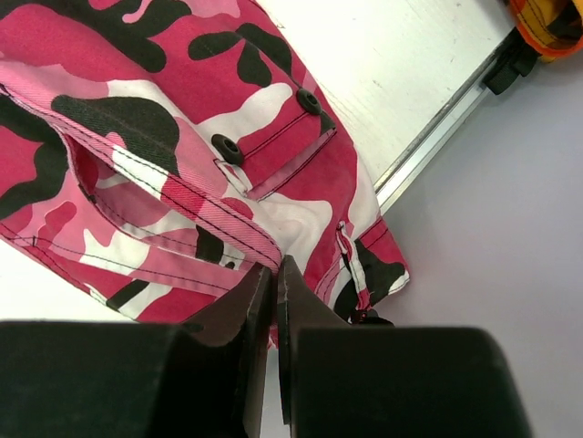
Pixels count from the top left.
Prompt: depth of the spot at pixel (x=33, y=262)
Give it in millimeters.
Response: About 275 millimeters

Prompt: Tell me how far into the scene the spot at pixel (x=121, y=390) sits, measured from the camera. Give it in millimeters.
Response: About 30 millimeters

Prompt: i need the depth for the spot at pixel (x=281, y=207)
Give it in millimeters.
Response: About 215 millimeters

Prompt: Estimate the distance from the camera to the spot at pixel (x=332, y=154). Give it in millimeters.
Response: About 244 millimeters

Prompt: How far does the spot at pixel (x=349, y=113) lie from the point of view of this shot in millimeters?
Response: About 258 millimeters

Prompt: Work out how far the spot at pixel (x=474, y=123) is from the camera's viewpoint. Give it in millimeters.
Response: About 280 millimeters

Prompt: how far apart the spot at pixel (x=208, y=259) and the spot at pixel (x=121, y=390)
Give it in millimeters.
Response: About 249 millimeters

